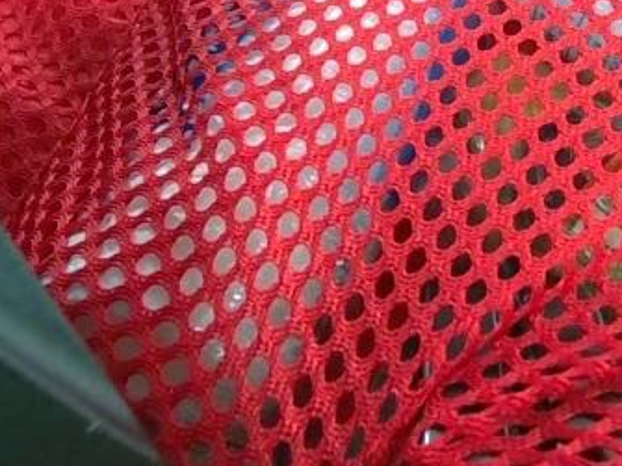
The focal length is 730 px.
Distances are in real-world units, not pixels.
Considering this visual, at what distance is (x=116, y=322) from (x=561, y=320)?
5.1 centimetres

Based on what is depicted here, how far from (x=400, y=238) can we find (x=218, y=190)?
24mm

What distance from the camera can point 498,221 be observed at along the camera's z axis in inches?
3.27

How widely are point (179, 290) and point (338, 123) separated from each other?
0.029m

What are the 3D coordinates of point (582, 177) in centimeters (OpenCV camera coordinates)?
(3.3, -0.7, 8.5)

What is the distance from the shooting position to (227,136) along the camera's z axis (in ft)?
0.306

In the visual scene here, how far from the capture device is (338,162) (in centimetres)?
9.0

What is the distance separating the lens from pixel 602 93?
0.091 meters

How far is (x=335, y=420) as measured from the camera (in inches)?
2.94

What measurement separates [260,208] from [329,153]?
0.44 inches

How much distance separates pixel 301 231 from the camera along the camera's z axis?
0.086m

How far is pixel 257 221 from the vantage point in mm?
87

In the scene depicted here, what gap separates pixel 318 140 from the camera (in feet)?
0.299

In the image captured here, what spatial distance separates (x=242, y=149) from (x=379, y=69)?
21 millimetres

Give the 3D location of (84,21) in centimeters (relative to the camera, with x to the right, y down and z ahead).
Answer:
(-3.5, -3.3, 11.7)

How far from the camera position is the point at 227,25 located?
10.5cm

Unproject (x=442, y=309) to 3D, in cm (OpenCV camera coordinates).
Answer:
(1.5, 0.9, 8.0)
